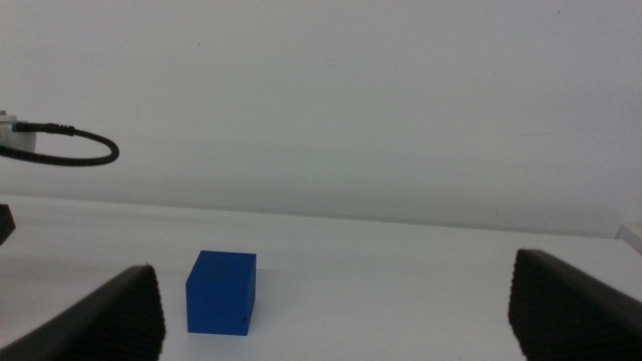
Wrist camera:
Answer this for the image: the surface at (82, 287) closer to the camera than the surface at (252, 150)?
Answer:
yes
How far do you reckon the surface at (247, 294) is from the surface at (622, 161)? Tell me briefly.
Answer:
~56.9 centimeters
how far away is the surface at (247, 294) from the camera in this shot
Tell me briefly.
Answer:
The depth is 37.2 centimeters.
